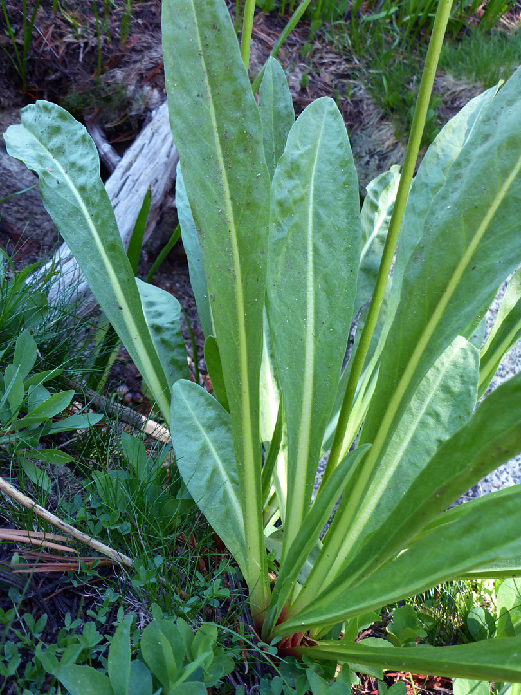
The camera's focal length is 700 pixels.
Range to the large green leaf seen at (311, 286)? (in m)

0.460 metres.

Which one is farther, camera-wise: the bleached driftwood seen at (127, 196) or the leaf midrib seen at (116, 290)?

The bleached driftwood.

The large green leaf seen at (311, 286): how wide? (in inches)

2.2 inches.

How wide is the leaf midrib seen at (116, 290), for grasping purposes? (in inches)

0.2 inches.

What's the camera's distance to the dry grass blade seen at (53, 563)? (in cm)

40.9 centimetres.

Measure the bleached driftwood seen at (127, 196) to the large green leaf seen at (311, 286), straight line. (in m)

0.377 metres.

